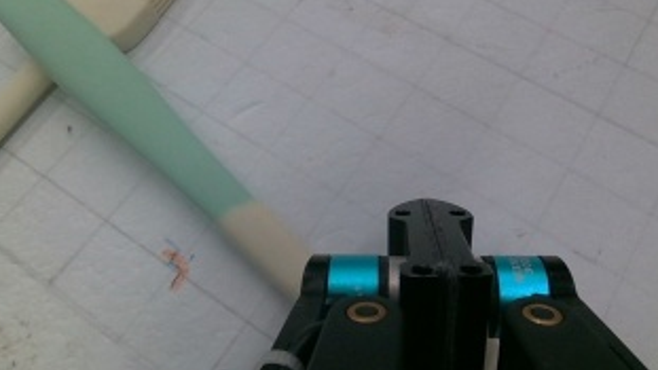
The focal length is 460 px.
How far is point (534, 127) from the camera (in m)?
0.127
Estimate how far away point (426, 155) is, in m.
0.124
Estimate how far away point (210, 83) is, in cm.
13.2
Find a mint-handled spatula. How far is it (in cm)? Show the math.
Position in the image: (83, 62)
Opposite edges: (131, 143), (168, 106)
Size in the image = √((168 - 131)² + (143 - 106)²) = 52 px
True size ≈ 1.4 cm
Depth = focal length × true size / size in the image = 460 × 1.4 / 52 = 12.4 cm
